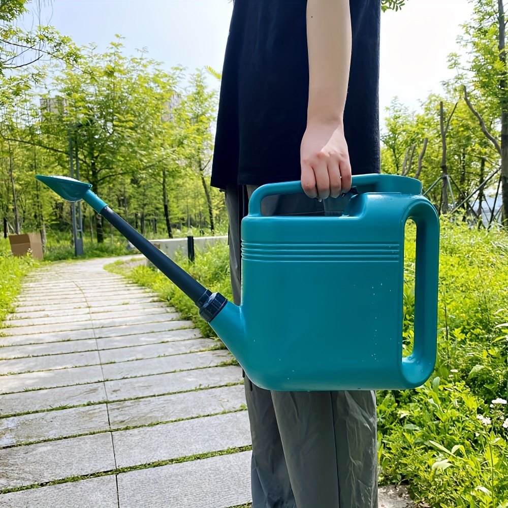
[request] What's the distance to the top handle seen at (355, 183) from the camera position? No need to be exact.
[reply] The distance from the camera to the top handle seen at (355, 183) comes out to 93 cm.
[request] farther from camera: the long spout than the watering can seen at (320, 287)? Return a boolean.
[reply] True
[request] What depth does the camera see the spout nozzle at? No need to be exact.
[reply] Measured from the camera, the spout nozzle is 119 cm away.
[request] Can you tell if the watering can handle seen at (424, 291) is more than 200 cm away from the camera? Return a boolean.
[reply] False
